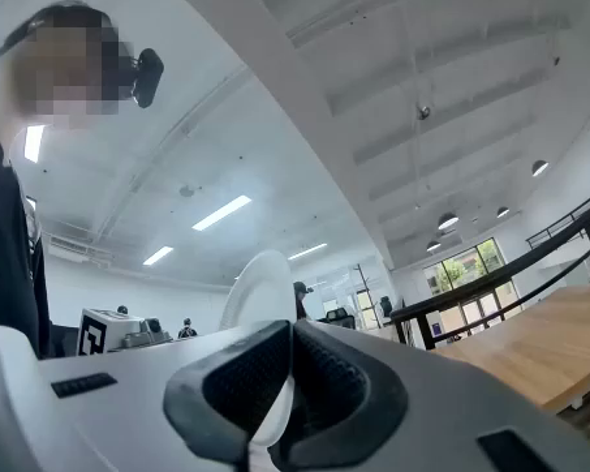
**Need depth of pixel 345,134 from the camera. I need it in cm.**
326.5 cm.

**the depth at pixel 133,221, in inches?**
152.2 in.

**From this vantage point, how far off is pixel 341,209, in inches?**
222.0 in.

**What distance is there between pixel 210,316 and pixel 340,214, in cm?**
580.0 cm.

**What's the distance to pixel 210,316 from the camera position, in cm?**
664.5 cm.

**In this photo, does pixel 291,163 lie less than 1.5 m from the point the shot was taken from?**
No.

